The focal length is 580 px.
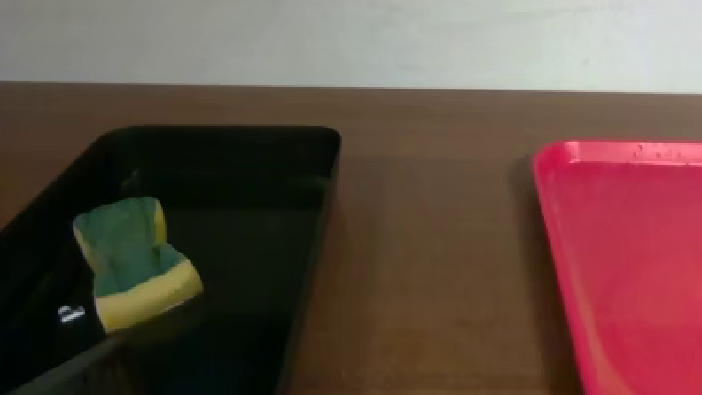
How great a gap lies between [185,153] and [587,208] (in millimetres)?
317

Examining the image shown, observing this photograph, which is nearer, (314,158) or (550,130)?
(314,158)

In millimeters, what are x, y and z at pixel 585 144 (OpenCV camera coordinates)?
(197, -44, 460)

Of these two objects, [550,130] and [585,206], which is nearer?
[585,206]

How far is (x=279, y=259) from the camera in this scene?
0.387 metres

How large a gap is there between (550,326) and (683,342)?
72 millimetres

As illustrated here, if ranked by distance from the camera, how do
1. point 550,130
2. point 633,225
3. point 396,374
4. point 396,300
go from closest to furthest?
point 396,374
point 396,300
point 633,225
point 550,130

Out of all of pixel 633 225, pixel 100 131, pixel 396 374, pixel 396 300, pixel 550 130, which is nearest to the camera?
pixel 396 374

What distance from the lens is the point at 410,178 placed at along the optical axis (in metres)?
0.460

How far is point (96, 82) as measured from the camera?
656 mm

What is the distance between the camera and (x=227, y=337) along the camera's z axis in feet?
1.101

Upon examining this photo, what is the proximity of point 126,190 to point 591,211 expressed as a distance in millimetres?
355

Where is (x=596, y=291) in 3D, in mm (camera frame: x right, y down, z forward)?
(150, 58, 338)

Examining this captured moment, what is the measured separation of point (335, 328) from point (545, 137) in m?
0.280

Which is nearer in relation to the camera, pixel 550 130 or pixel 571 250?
pixel 571 250

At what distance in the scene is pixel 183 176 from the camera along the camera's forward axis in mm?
482

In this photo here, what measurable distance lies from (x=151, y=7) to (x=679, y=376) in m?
0.563

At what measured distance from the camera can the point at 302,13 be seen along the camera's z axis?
0.578 m

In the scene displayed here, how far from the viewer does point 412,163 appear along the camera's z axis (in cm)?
47.9

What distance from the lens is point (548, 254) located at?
372 millimetres

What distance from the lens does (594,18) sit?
1.752 ft

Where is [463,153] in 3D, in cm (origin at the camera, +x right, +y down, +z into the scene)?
(9.8, -3.8, 48.7)

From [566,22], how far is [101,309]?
466 millimetres
